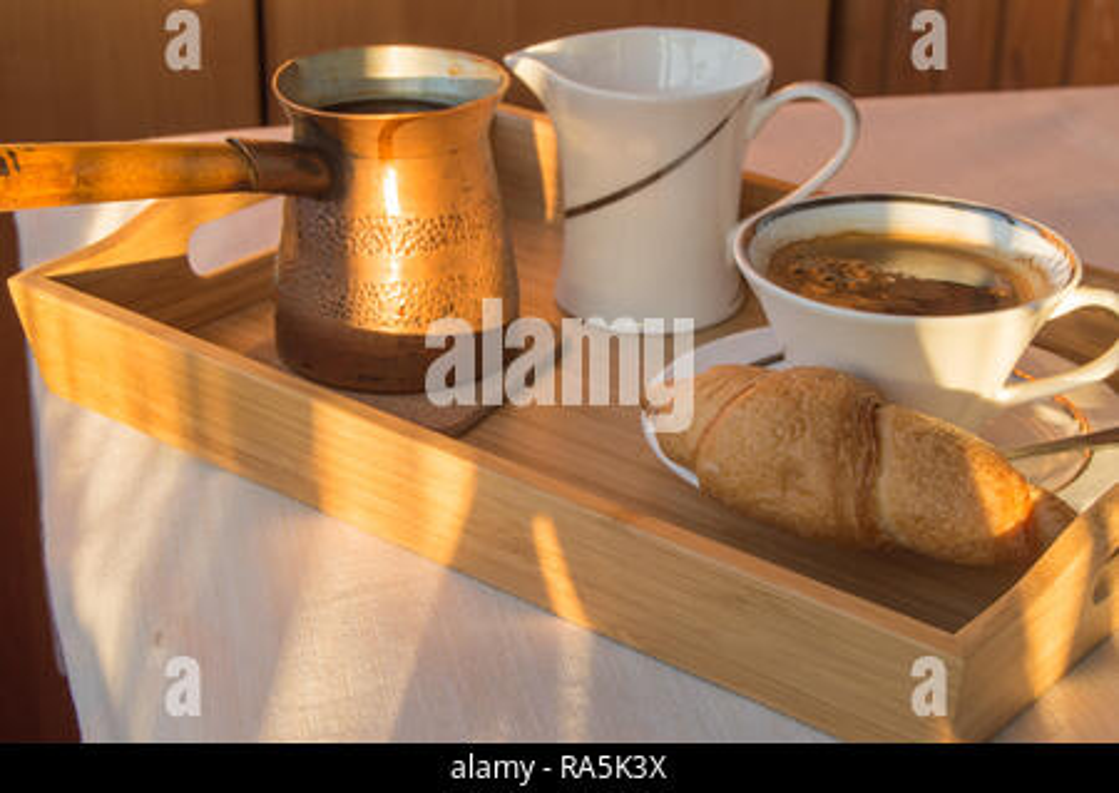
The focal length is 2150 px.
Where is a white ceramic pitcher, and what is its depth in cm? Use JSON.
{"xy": [657, 165], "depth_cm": 71.7}
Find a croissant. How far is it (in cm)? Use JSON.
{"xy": [856, 466], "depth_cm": 59.0}
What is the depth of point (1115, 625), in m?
0.593
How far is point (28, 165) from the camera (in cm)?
60.1
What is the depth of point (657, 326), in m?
0.743
